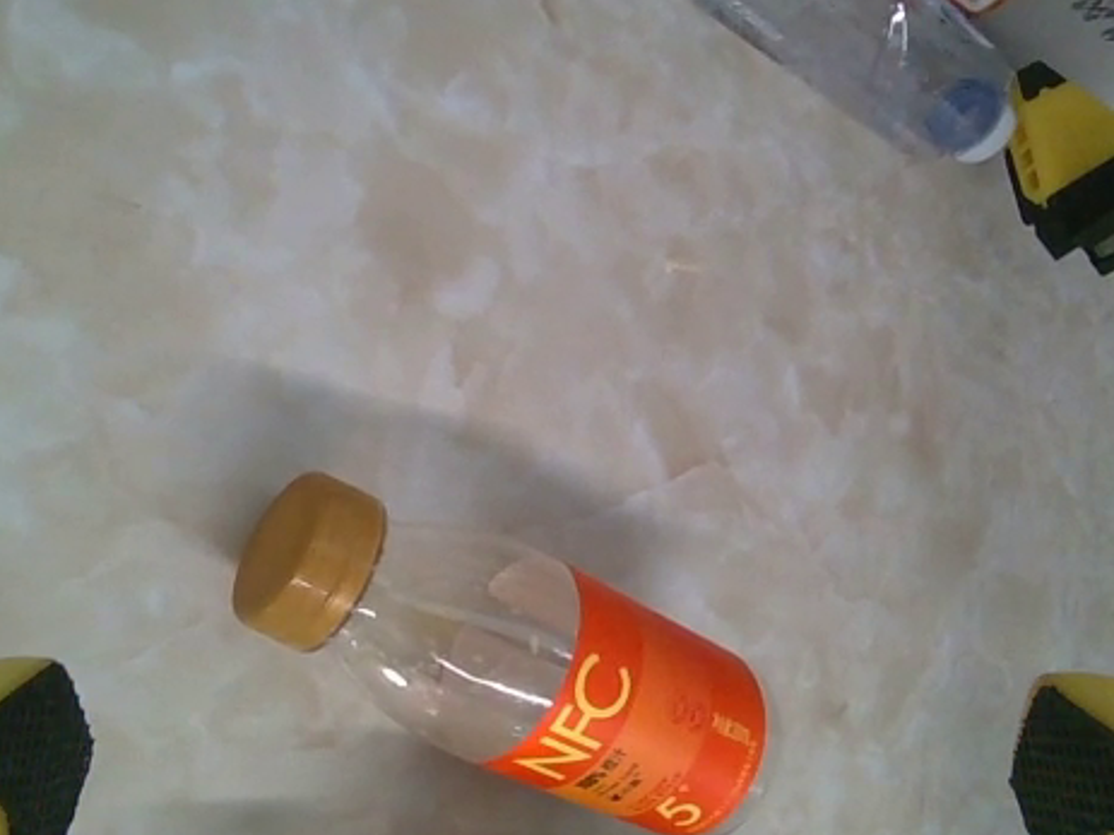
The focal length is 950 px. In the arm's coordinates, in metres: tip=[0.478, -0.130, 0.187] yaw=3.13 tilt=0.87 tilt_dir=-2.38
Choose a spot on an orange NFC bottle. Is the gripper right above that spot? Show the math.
Orange NFC bottle: pixel (532, 674)
Spot straight below the gripper: (88, 570)
Error right in the image ≈ 0.090 m
Error up in the image ≈ -0.026 m
Image right, in the arm's axes = (cos(yaw), sin(yaw)) = (cos(3.13), sin(3.13)) = (-1.000, 0.012)
Image up, in the arm's axes = (-sin(yaw), cos(yaw)) = (-0.012, -1.000)
Move = error right × image right + error up × image up = 0.090 × (-1.000, 0.012) + (-0.026) × (-0.012, -1.000) = (-0.090, 0.027) m
New position = tip + move = (0.478, -0.130) + (-0.090, 0.027) = (0.388, -0.103) m
Length of the move = √((-0.090)² + 0.027²) = 0.094 m
Lined up (within 0.02 m)? 0.094 ≥ 0.02, so no
